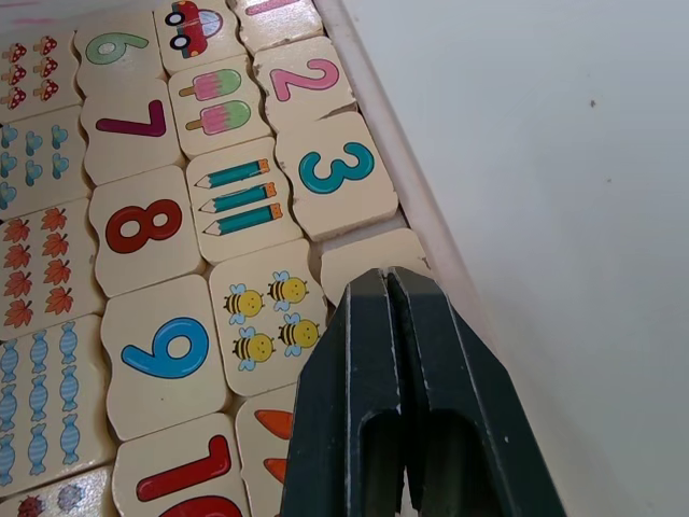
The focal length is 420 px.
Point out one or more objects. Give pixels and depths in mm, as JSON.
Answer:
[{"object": "pale tile", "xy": [370, 253], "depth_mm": 109}]

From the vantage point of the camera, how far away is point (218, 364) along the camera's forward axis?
0.329 feet

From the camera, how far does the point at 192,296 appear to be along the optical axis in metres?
0.107

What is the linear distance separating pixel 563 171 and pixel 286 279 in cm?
8.4

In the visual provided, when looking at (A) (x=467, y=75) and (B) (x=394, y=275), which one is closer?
(B) (x=394, y=275)

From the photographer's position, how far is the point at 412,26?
14.3cm

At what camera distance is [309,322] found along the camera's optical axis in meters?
0.103

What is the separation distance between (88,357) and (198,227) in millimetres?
42

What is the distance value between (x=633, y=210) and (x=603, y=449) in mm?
64

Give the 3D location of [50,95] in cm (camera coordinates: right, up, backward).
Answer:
(-9.6, 5.5, -13.6)

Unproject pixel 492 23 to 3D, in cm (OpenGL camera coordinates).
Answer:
(5.2, 8.2, -14.2)

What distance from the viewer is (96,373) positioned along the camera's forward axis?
0.101 meters

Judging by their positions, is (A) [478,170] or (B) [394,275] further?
(A) [478,170]

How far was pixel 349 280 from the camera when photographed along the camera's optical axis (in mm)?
106

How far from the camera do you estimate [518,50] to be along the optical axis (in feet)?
0.447

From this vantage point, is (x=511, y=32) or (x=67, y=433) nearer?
(x=67, y=433)

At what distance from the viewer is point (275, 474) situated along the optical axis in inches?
3.55

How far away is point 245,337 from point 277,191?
0.042 metres
